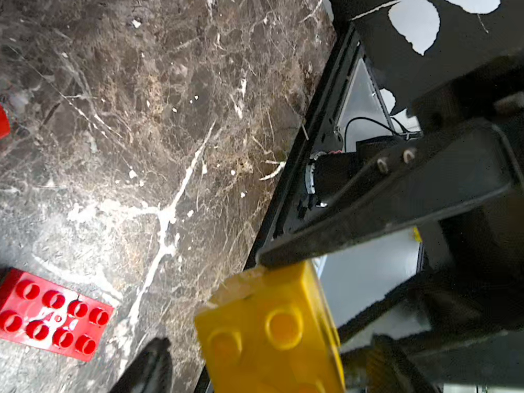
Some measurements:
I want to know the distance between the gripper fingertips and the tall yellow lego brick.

1.0 cm

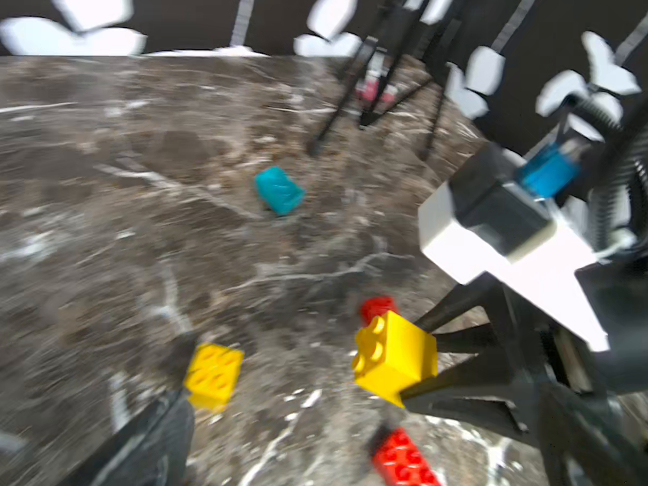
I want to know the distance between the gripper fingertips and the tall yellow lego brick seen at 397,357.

11.4 cm

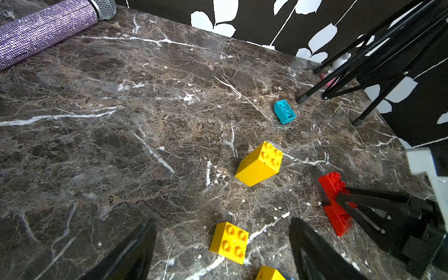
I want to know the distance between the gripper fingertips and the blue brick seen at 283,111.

32.7 cm

